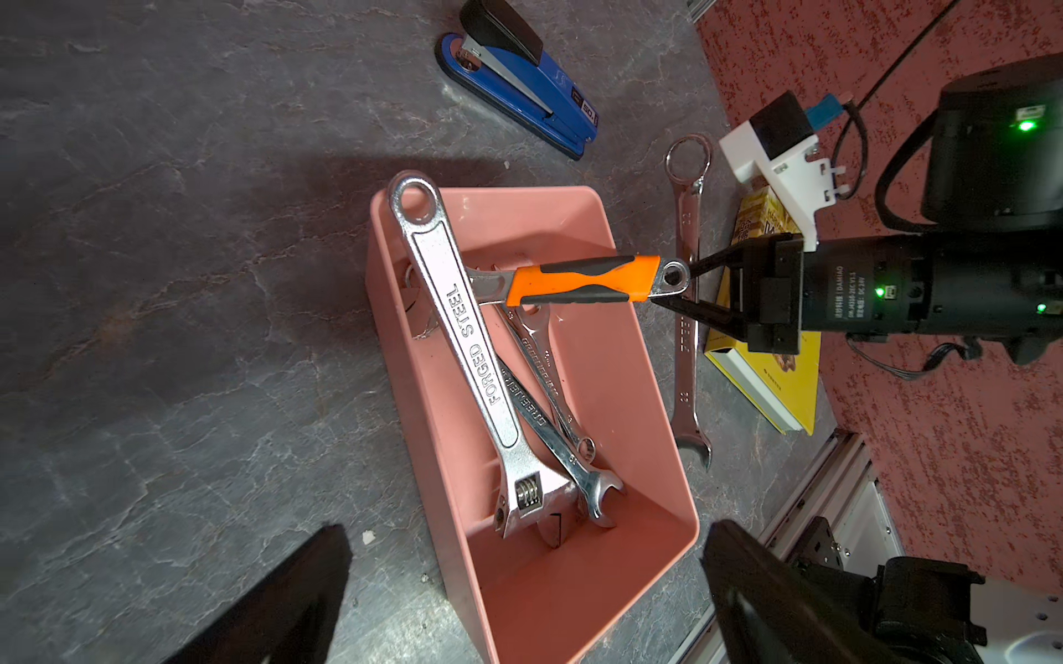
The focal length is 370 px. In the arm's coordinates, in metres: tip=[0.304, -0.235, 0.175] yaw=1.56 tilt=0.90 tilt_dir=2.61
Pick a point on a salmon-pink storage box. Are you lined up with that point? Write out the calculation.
Salmon-pink storage box: at (537, 600)
Going straight down, the gripper lands at: (386, 483)
Gap right in the picture: about 0.085 m
Gap up in the picture: about -0.063 m
Picture right, in the arm's axes = (cos(yaw), sin(yaw)) = (cos(1.56), sin(1.56)) = (0.011, 1.000)
Picture up, in the arm's axes = (-sin(yaw), cos(yaw)) = (-1.000, 0.011)
Move = gap right * picture right + gap up * picture up = 0.085 * (0.011, 1.000) + (-0.063) * (-1.000, 0.011) = (0.064, 0.084) m
New position = tip + move = (0.304, -0.235) + (0.064, 0.084) = (0.368, -0.151) m
Distance to move = sqrt(0.064^2 + 0.084^2) = 0.106 m
Lined up (within 0.02 m)? 0.106 >= 0.02, so no
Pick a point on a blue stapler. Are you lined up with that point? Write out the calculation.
Blue stapler: at (496, 58)
Going straight down, the gripper lands at: (386, 483)
Gap right in the picture: about 0.050 m
Gap up in the picture: about 0.305 m
Picture right, in the arm's axes = (cos(yaw), sin(yaw)) = (cos(1.56), sin(1.56)) = (0.011, 1.000)
Picture up, in the arm's axes = (-sin(yaw), cos(yaw)) = (-1.000, 0.011)
Move = gap right * picture right + gap up * picture up = 0.050 * (0.011, 1.000) + 0.305 * (-1.000, 0.011) = (-0.304, 0.053) m
New position = tip + move = (0.304, -0.235) + (-0.304, 0.053) = (0.000, -0.182) m
Distance to move = sqrt((-0.304)^2 + 0.053^2) = 0.309 m
Lined up (within 0.02 m)? 0.309 >= 0.02, so no
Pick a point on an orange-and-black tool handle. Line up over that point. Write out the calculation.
Orange-and-black tool handle: at (618, 278)
Going straight down, the gripper lands at: (386, 483)
Gap right in the picture: about 0.112 m
Gap up in the picture: about 0.117 m
Picture right, in the arm's axes = (cos(yaw), sin(yaw)) = (cos(1.56), sin(1.56)) = (0.011, 1.000)
Picture up, in the arm's axes = (-sin(yaw), cos(yaw)) = (-1.000, 0.011)
Move = gap right * picture right + gap up * picture up = 0.112 * (0.011, 1.000) + 0.117 * (-1.000, 0.011) = (-0.116, 0.113) m
New position = tip + move = (0.304, -0.235) + (-0.116, 0.113) = (0.188, -0.122) m
Distance to move = sqrt((-0.116)^2 + 0.113^2) = 0.162 m
Lined up before moving (within 0.02 m)? 0.162 >= 0.02, so no
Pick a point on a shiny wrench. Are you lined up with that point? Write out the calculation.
Shiny wrench: at (533, 485)
Going straight down, the gripper lands at: (386, 483)
Gap right in the picture: about 0.089 m
Gap up in the picture: about -0.004 m
Picture right, in the arm's axes = (cos(yaw), sin(yaw)) = (cos(1.56), sin(1.56)) = (0.011, 1.000)
Picture up, in the arm's axes = (-sin(yaw), cos(yaw)) = (-1.000, 0.011)
Move = gap right * picture right + gap up * picture up = 0.089 * (0.011, 1.000) + (-0.004) * (-1.000, 0.011) = (0.005, 0.089) m
New position = tip + move = (0.304, -0.235) + (0.005, 0.089) = (0.309, -0.146) m
Distance to move = sqrt(0.005^2 + 0.089^2) = 0.089 m
Lined up (within 0.02 m)? 0.089 >= 0.02, so no
